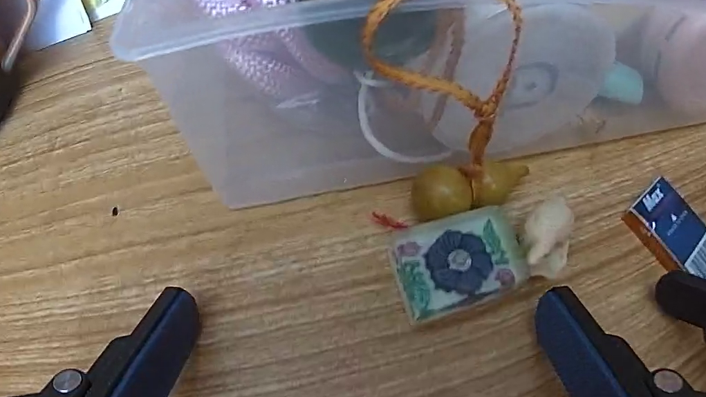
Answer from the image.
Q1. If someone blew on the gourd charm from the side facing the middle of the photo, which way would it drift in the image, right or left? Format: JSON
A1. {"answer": "right"}

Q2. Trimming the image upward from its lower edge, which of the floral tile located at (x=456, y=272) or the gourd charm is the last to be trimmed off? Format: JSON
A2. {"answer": "the gourd charm"}

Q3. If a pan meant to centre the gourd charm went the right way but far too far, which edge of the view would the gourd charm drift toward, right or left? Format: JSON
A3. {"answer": "left"}

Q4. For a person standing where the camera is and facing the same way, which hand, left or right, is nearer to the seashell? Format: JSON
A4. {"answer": "right"}

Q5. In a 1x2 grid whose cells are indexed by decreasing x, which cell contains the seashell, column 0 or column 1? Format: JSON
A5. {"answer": "column 0"}

